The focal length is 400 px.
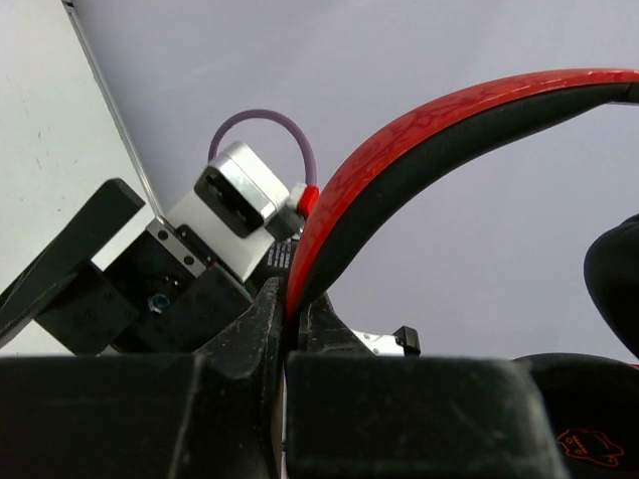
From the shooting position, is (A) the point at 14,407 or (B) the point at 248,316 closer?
(A) the point at 14,407

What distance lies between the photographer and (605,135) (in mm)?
622

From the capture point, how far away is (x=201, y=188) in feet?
0.715

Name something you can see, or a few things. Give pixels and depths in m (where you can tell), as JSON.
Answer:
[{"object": "silver block", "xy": [240, 199], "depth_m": 0.209}, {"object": "dark ear cup", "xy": [602, 401], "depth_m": 0.141}, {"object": "tiny label", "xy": [281, 258], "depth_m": 0.299}, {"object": "headband", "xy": [451, 119], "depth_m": 0.097}, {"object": "purple cable", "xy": [260, 114]}]

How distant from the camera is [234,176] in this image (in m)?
0.202

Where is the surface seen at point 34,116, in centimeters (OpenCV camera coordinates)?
(-40.6, -17.5, 55.1)

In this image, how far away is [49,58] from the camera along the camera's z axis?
0.602 meters

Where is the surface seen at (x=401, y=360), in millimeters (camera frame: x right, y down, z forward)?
(7, 11, 35)

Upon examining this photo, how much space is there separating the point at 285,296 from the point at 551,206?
0.683 meters

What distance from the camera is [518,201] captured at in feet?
2.213

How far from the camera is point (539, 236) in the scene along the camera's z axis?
68.5 centimetres

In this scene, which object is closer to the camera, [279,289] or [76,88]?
[279,289]

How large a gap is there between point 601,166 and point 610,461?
0.644 m

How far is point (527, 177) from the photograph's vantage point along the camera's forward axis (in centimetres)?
66.1

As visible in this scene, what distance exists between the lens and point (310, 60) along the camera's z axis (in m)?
0.683

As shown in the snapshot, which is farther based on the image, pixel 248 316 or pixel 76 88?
pixel 76 88

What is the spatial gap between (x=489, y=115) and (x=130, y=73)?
81.5cm

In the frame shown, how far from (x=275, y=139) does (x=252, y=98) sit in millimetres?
84
